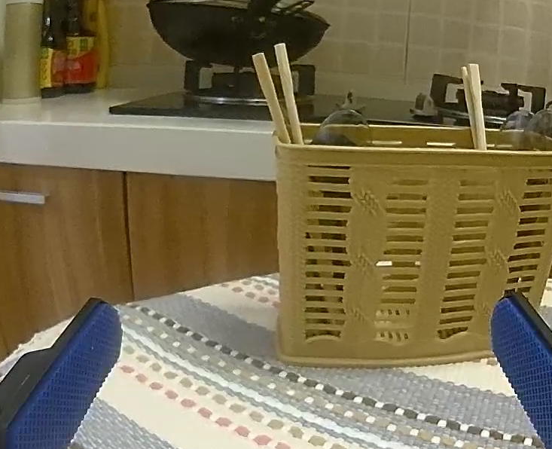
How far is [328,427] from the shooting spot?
0.241 metres

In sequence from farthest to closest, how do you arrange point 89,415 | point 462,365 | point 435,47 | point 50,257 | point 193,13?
point 435,47
point 193,13
point 50,257
point 462,365
point 89,415

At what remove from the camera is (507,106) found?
2.211 feet

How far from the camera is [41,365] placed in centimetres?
8.3

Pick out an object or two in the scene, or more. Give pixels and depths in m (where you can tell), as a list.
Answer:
- stove (188, 106)
- tan slotted utensil basket (421, 247): 0.258 m
- kitchen counter (82, 126): 0.476 m

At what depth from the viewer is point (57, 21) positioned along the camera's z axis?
2.587 feet

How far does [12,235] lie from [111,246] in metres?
0.154

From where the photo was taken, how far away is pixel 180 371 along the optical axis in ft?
0.939

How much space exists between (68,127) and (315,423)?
40.8 cm

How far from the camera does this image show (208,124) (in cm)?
49.6

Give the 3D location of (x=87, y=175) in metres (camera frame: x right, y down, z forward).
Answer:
(-0.220, -0.053, 0.507)

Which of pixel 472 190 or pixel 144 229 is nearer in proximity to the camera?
pixel 472 190

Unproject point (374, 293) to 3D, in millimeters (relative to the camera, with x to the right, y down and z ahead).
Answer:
(58, 42, 272)

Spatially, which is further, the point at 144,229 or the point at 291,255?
the point at 144,229

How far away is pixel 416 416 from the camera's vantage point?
24.4cm

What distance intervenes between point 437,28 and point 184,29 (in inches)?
23.64

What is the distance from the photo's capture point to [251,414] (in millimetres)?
251

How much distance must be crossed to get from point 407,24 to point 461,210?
84.0 centimetres
